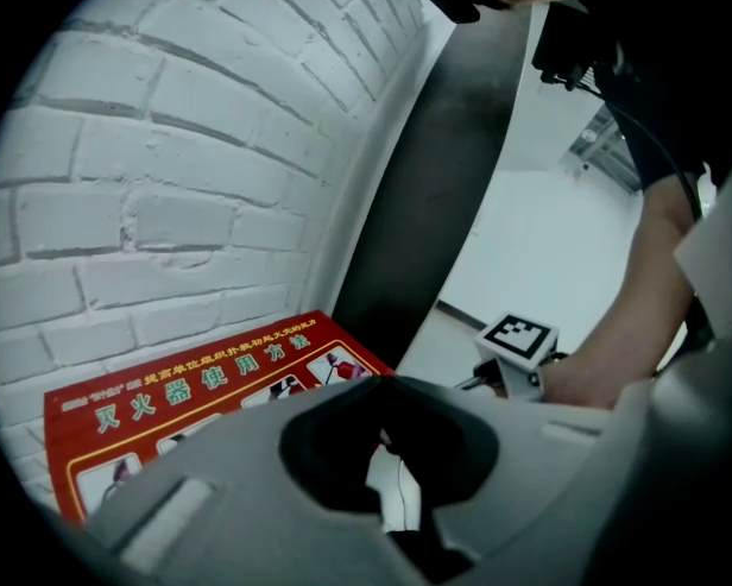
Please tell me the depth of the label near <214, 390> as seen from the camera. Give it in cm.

12.0 cm

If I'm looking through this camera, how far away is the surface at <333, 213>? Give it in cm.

31.1 cm

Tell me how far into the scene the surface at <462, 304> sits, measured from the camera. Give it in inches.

100.9 in

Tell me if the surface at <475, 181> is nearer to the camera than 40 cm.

Yes

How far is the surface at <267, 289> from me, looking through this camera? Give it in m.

0.281 m

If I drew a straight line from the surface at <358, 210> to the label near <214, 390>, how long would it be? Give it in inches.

13.9 in

